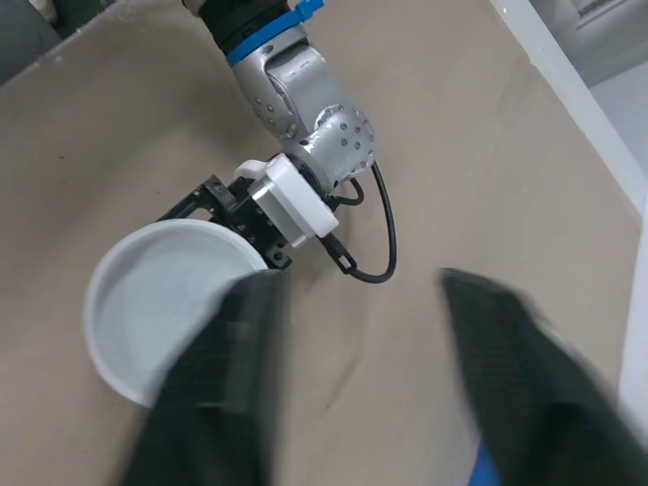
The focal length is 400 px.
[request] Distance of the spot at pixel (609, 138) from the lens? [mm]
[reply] about 704 mm
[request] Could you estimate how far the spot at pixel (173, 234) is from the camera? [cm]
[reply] about 14.0 cm
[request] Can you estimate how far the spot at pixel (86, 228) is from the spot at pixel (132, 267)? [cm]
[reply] about 15.2 cm
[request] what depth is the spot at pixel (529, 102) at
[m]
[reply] about 0.577 m
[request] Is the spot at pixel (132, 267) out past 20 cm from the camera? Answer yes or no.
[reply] no
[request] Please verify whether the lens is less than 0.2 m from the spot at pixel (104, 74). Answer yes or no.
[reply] no
